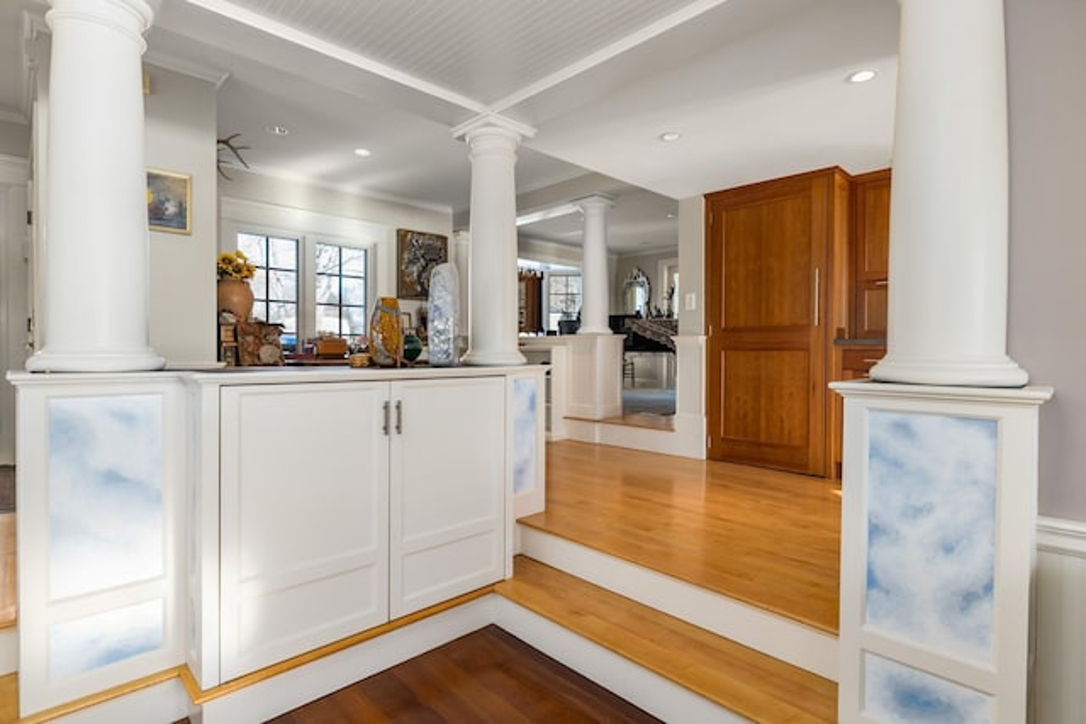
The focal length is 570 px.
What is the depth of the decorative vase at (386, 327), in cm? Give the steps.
Opposite edges: (386, 296), (386, 366)
Real size ≈ 28.7 cm
Size in the image = 366 - 296 = 70 px
Distance from the camera = focal length × real size / size in the image = 570 × 28.7 / 70 = 233.7 cm
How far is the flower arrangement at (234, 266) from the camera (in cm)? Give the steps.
Opposite edges: (216, 267), (257, 267)
Real size ≈ 24.0 cm
Size in the image = 257 - 216 = 41 px
Distance from the camera = focal length × real size / size in the image = 570 × 24.0 / 41 = 333.7 cm
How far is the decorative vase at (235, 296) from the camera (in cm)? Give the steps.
Opposite edges: (237, 278), (237, 319)
Real size ≈ 23.7 cm
Size in the image = 319 - 278 = 41 px
Distance from the camera = focal length × real size / size in the image = 570 × 23.7 / 41 = 329.5 cm
